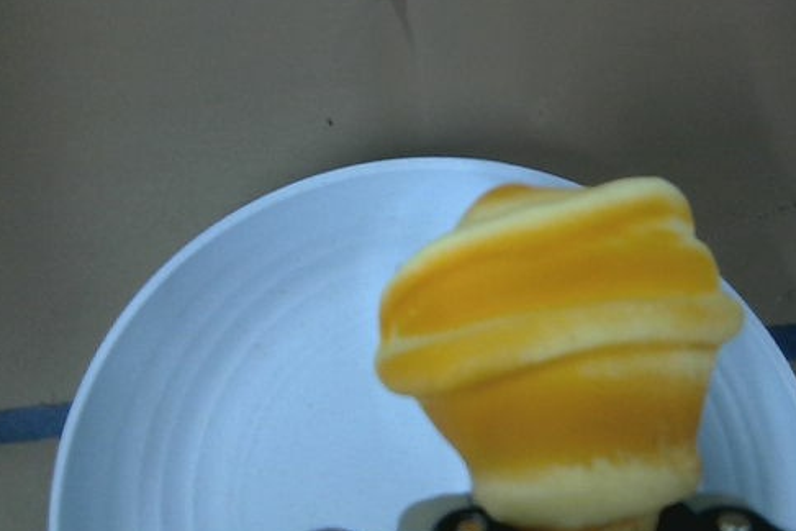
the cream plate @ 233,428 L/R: left
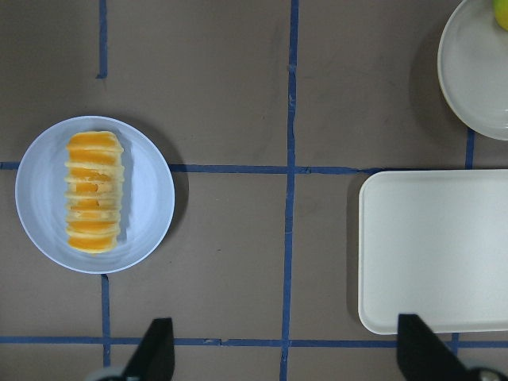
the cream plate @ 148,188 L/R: left
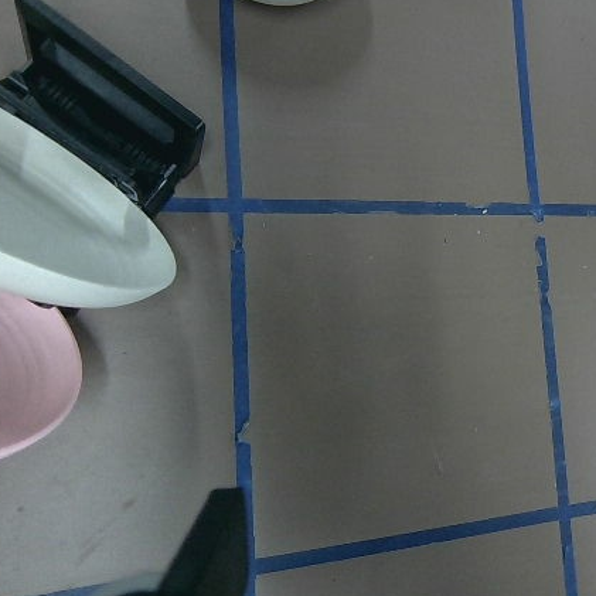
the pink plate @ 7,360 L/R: left
